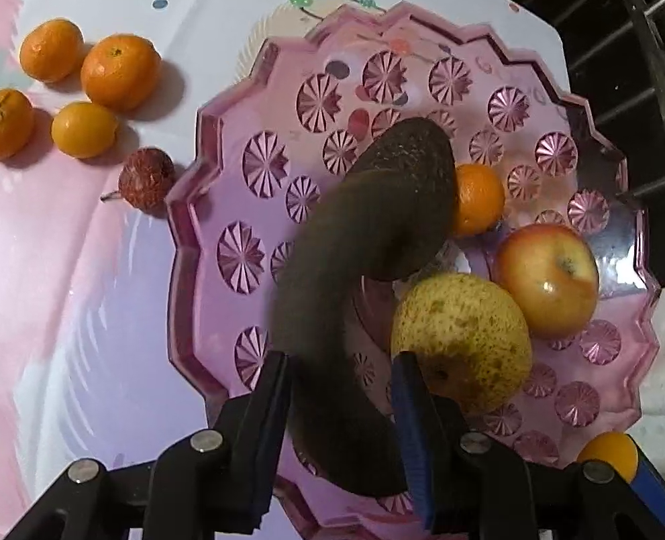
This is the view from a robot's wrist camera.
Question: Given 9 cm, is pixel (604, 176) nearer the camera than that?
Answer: no

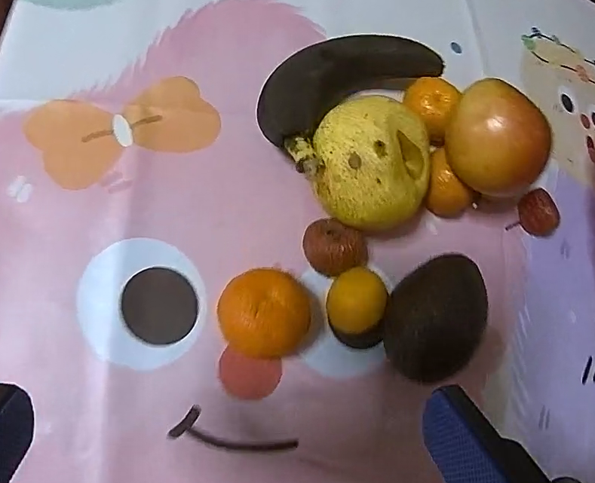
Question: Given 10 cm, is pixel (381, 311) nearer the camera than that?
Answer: no

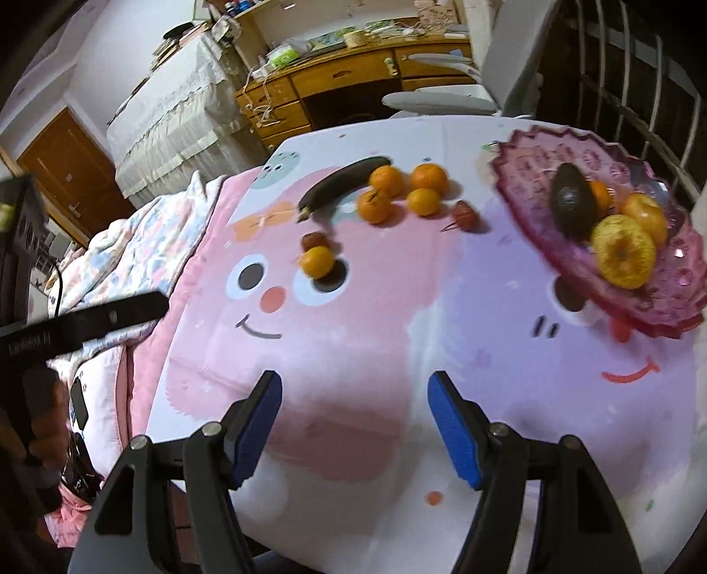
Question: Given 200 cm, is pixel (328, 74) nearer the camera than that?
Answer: yes

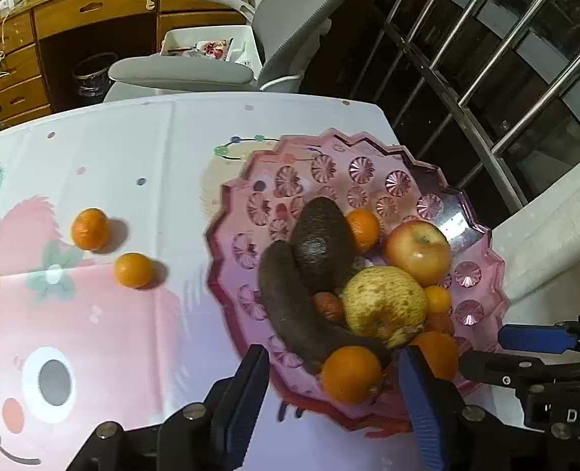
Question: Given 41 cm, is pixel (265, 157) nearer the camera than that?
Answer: yes

